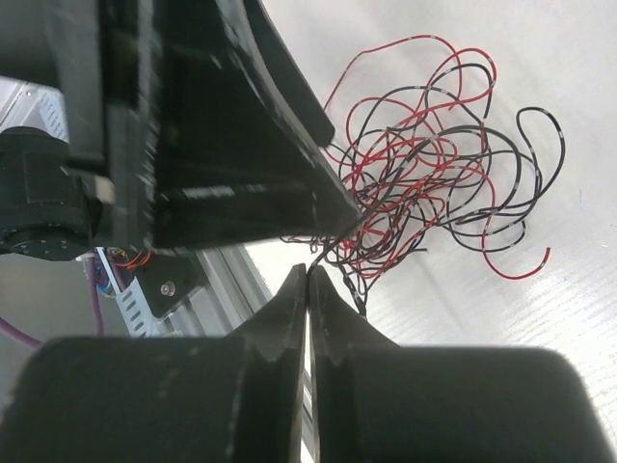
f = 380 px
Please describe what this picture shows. A black gripper is positioned over a tangled bundle of red and black wires or cords on a pale surface, with mechanical equipment visible at the left.
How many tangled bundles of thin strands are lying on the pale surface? There is one tangled bundle.
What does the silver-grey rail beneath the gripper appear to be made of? It appears to be made of metal.
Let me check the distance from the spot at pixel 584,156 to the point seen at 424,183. 9 centimetres
